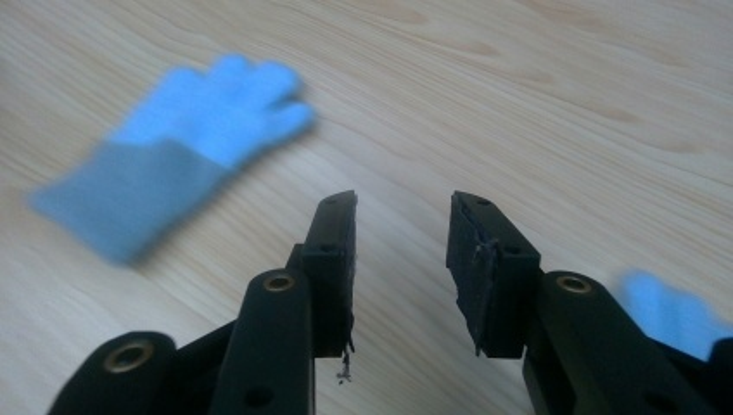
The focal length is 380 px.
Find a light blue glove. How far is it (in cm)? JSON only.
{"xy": [215, 116], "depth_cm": 18.8}
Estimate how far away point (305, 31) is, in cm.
23.3
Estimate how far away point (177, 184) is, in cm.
17.1
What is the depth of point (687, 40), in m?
0.234
